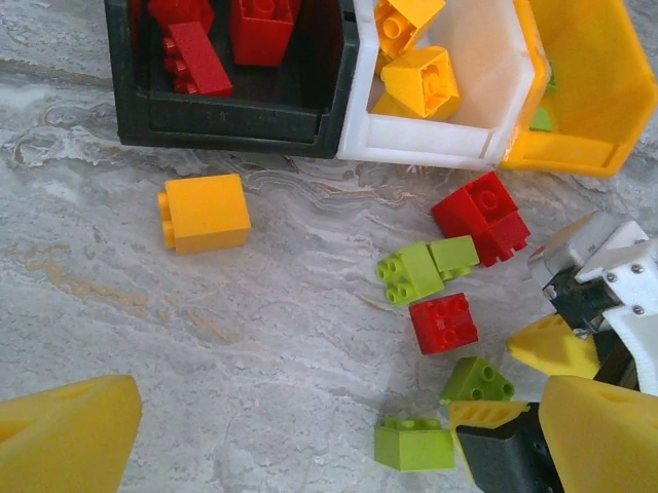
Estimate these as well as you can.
How much jaw opening does the single orange-yellow brick seen at (207, 213) require, in mm?

46 mm.

Find a lime green flat-lying brick. Give the pixel, then the depth in mm.

(413, 447), 205 mm

Point to a red double brick, then give the depth in mm.

(483, 216), 266 mm

